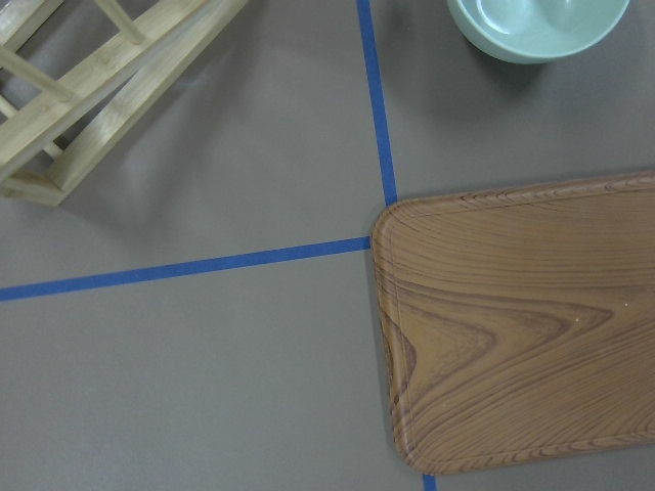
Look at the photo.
Relative to the camera, the spot at pixel (296, 274) sits at a depth of 15 inches.
Relative to the camera, the spot at pixel (158, 395) sits at a depth of 15 inches.
Relative to the camera, the spot at pixel (501, 141) sits at a depth of 15 inches.
Relative to the camera, the spot at pixel (198, 165) sits at a depth of 15 inches.
